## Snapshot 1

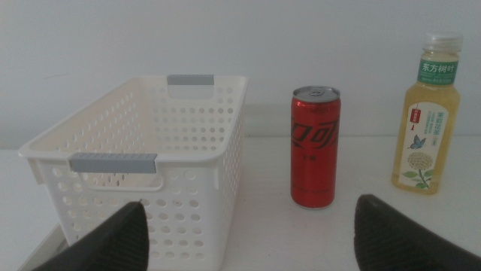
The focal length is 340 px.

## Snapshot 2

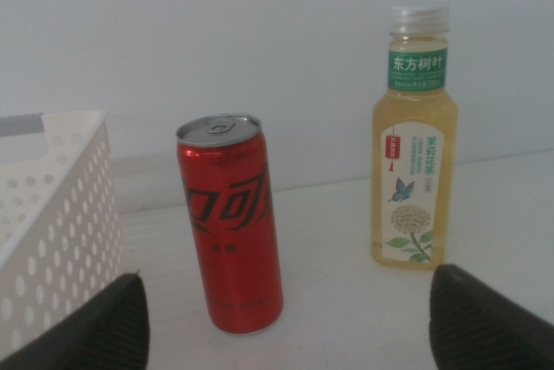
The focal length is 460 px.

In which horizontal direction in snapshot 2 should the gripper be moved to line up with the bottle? right
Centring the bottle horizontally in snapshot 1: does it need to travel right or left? left
